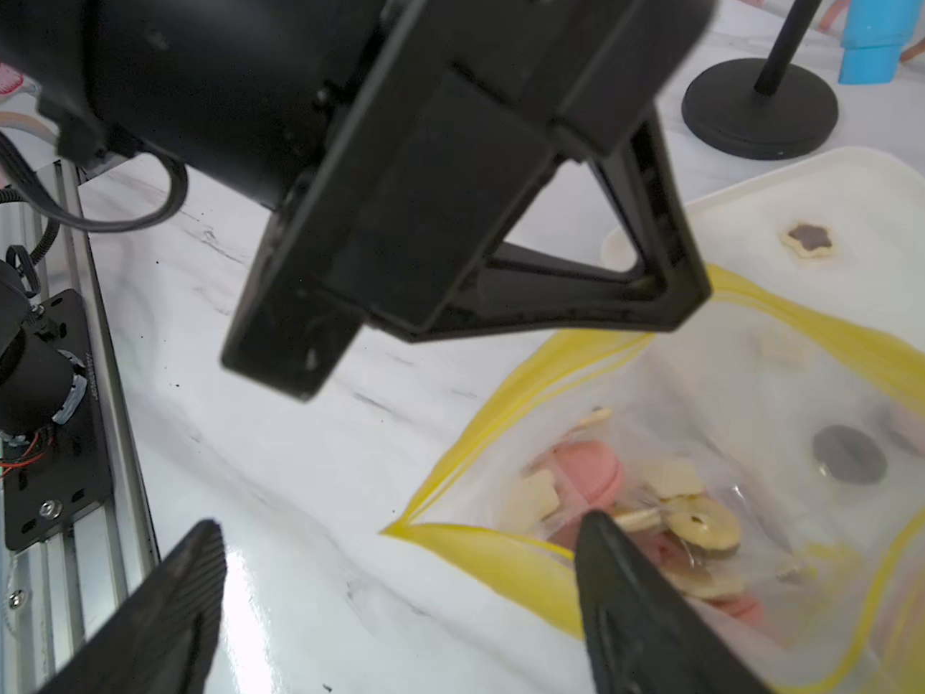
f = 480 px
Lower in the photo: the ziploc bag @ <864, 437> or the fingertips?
the fingertips
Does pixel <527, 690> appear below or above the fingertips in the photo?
below
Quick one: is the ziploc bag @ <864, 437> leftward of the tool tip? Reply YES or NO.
NO
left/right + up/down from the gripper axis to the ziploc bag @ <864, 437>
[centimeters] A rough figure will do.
26 cm to the right / 11 cm down
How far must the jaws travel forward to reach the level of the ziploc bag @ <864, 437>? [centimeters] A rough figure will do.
14 cm
